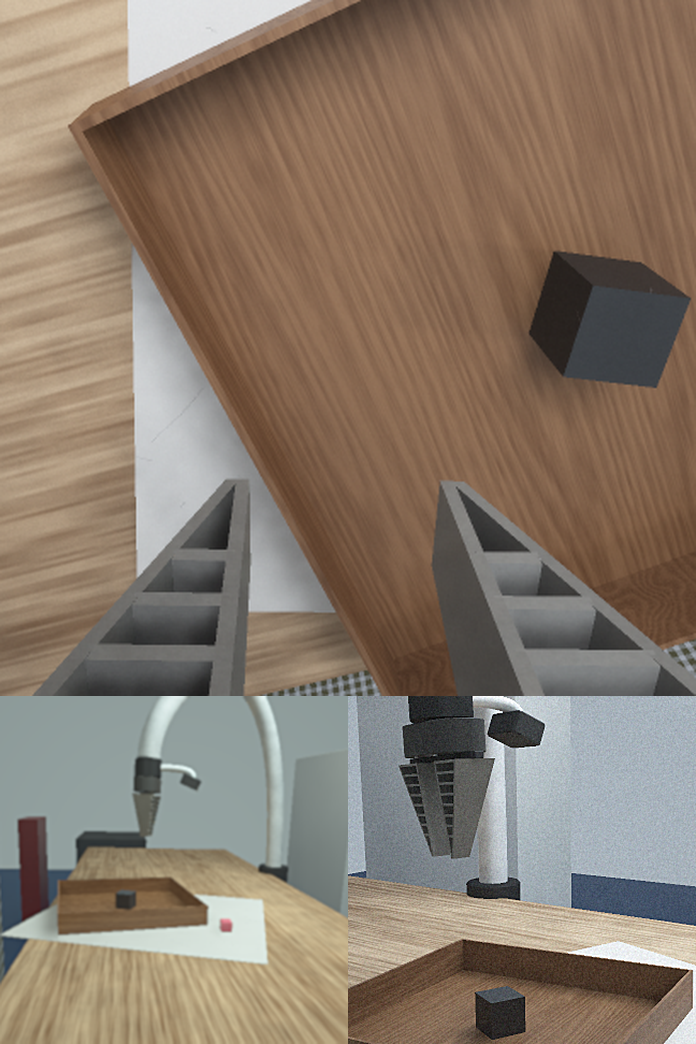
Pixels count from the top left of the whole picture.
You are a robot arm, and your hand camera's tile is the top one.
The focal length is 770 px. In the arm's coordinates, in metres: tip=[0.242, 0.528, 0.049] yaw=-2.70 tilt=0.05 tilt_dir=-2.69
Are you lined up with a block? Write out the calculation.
Block: pixel (606, 319)
Spot straight below the gripper: (293, 253)
Error right in the picture ≈ 0.092 m
Error up in the picture ≈ -0.010 m
Picture right, in the arm's axes = (cos(yaw), sin(yaw)) = (cos(-2.70), sin(-2.70)) = (-0.904, -0.427)
Picture up, in the arm's axes = (-sin(yaw), cos(yaw)) = (0.427, -0.904)
Move = error right × picture right + error up × picture up = 0.092 × (-0.904, -0.427) + (-0.010) × (0.427, -0.904) = (-0.087, -0.030) m
Goal = tip + move = (0.242, 0.528) + (-0.087, -0.030) = (0.155, 0.498) m
Distance to move = √((-0.087)² + (-0.030)²) = 0.092 m
Lined up (within 0.02 m)? 0.092 ≥ 0.02, so no
